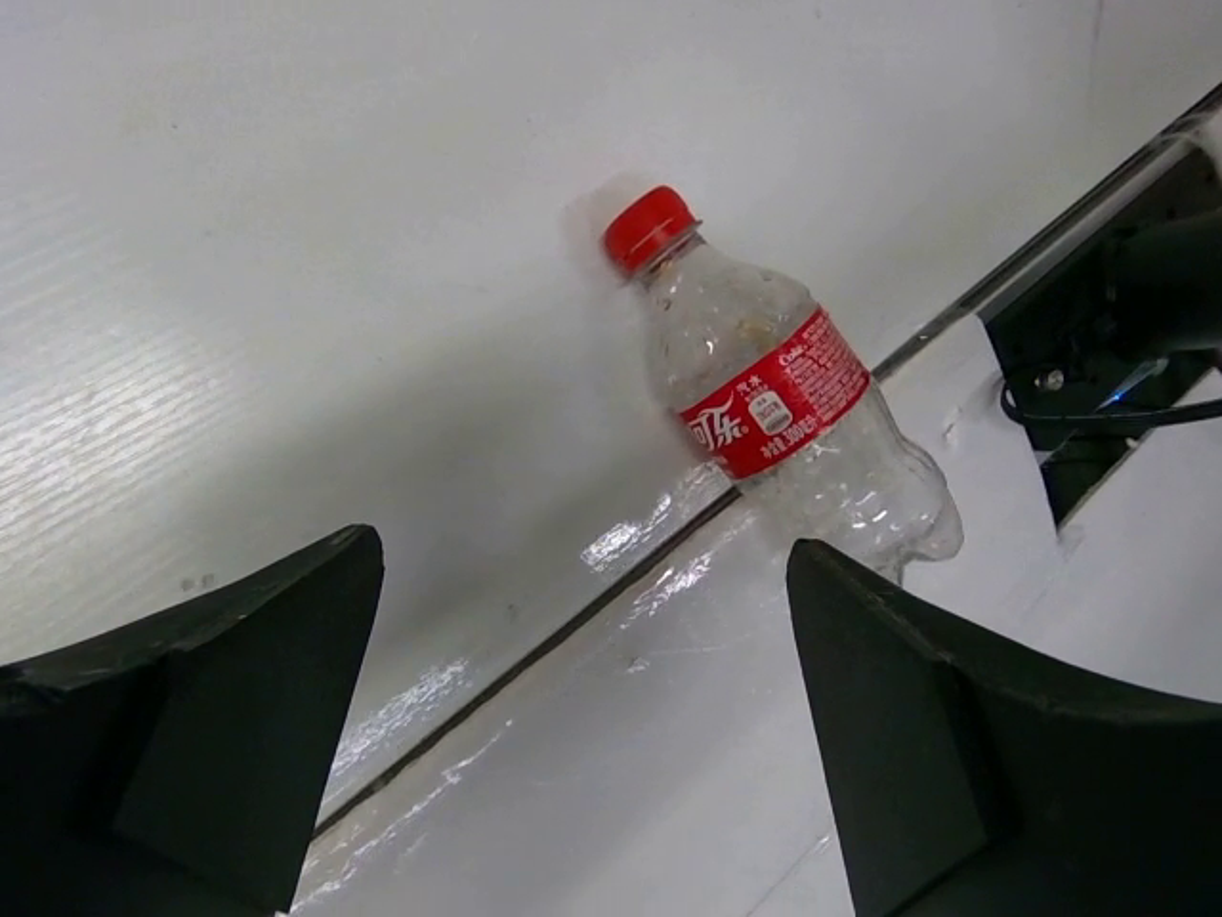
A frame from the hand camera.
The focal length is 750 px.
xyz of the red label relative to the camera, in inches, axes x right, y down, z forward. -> (2.4, -1.0, 9.3)
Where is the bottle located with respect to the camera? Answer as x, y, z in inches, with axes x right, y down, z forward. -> (1.8, -1.3, 9.4)
